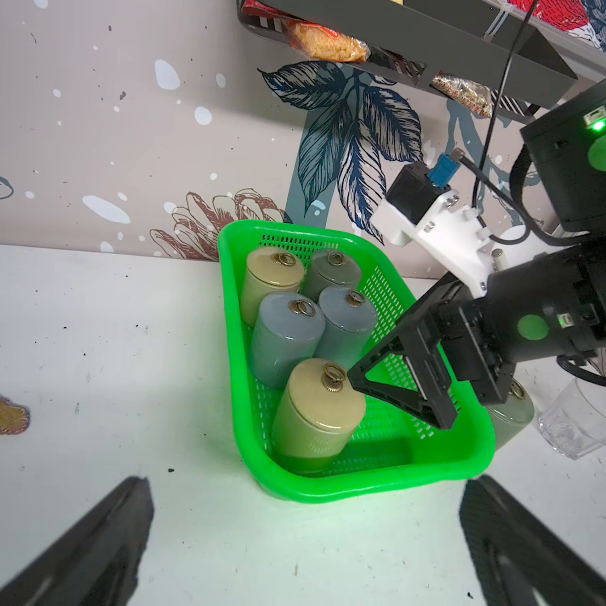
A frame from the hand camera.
(1) Would it be wrong to say the gripper is to the left of the beige canister seen at (275, 270) in the wrist camera image?
Solution: yes
(2) If this photo were flipped upside down, would the beige canister seen at (275, 270) appear above the sage canister seen at (319, 415)?
Solution: no
